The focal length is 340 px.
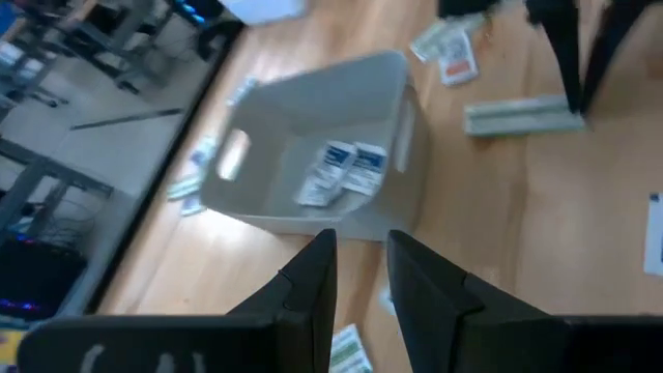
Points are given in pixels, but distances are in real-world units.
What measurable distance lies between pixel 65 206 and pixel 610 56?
3.535 meters

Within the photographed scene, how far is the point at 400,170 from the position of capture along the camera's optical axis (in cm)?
23.4

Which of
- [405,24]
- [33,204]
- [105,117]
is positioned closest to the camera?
[405,24]

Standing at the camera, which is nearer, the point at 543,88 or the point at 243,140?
the point at 543,88

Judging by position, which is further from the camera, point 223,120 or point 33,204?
point 33,204

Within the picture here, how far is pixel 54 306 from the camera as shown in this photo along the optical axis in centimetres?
224.6

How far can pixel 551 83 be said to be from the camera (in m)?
0.270

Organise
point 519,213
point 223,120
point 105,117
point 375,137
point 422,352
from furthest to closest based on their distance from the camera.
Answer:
point 105,117, point 223,120, point 375,137, point 519,213, point 422,352

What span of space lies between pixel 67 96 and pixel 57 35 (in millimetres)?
1098

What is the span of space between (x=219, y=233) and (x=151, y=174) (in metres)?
0.232

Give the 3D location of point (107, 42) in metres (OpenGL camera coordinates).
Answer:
(-2.138, 1.381, -3.123)

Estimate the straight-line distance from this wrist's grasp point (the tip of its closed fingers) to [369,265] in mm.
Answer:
175

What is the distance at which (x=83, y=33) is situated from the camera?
319.9 cm

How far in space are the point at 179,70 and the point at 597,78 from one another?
3.749 metres

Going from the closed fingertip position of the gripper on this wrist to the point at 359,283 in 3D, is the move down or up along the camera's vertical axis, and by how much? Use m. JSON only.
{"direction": "down", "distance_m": 0.058}

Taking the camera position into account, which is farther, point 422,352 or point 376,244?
point 376,244

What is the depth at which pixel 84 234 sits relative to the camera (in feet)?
8.799

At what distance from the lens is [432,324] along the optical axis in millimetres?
70

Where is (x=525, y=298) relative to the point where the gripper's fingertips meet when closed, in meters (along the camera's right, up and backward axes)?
(0.111, -0.050, -0.100)

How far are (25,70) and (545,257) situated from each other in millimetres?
4782

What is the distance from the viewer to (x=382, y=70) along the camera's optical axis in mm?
282

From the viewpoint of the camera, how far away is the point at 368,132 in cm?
34.5

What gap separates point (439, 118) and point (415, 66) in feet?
0.271

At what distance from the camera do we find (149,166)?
2631 mm

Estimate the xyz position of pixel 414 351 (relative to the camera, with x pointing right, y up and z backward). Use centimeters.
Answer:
(1.9, -3.9, -8.0)

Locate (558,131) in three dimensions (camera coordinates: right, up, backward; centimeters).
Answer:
(16.8, 4.4, -24.9)

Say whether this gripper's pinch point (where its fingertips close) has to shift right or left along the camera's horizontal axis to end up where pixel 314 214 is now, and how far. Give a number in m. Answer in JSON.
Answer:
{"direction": "left", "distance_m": 0.030}
